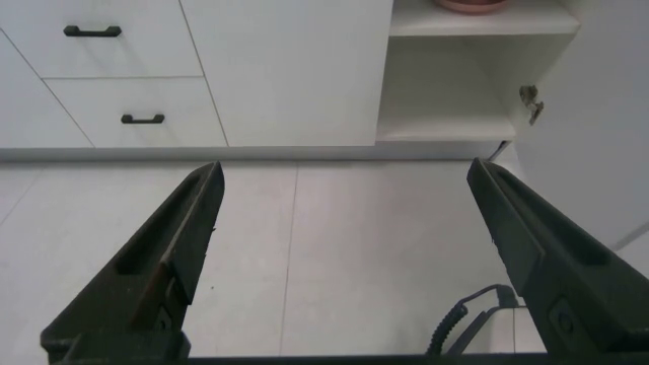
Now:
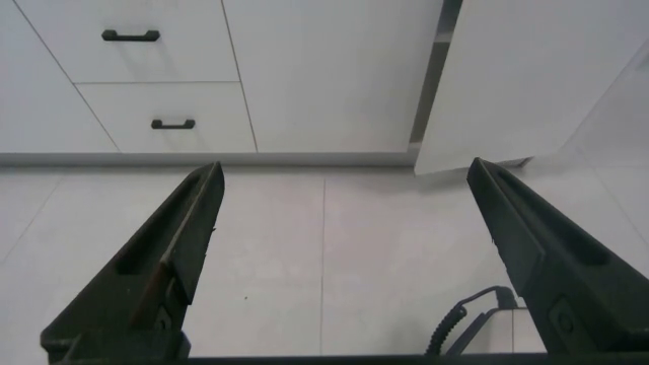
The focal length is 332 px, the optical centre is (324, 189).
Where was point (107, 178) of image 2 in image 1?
[84, 174]
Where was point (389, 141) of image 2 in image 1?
[357, 135]
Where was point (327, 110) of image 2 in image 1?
[292, 104]
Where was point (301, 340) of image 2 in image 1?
[263, 330]
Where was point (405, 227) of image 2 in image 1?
[373, 220]
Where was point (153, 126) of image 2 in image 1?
[123, 120]
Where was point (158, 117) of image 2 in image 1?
[128, 111]
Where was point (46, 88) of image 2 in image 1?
[15, 83]
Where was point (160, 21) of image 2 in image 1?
[121, 17]
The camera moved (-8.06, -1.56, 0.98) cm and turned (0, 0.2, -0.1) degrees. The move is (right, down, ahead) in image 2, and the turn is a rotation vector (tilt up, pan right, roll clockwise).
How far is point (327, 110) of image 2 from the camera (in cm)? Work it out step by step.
Match in image 1: (292, 104)
Lens distortion: small
Corrected for the turn = (292, 104) rotated by (0, -0.2, 0.1) degrees = (291, 104)
Parallax in x = 291 - 327 = -36 px
Pixels from centre = 291 - 324 = -33 px
Depth = (focal length * move right - pixels from centre * move ahead) / parallax = (332 * (-8.06) - (-33) * 0.98) / (-36) = (-2675.92 - (-32.34)) / (-36) = -2643.58 / (-36) = 73.4 cm
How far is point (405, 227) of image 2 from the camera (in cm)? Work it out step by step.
Match in image 1: (373, 220)
Lens distortion: small
Corrected for the turn = (373, 220) rotated by (0, -0.2, 0.1) degrees = (372, 220)
Parallax in x = 372 - 405 = -33 px
Pixels from centre = 372 - 324 = 48 px
Depth = (focal length * move right - pixels from centre * move ahead) / parallax = (332 * (-8.06) - 48 * 0.98) / (-33) = (-2675.92 - 47.04) / (-33) = -2722.96 / (-33) = 82.5 cm
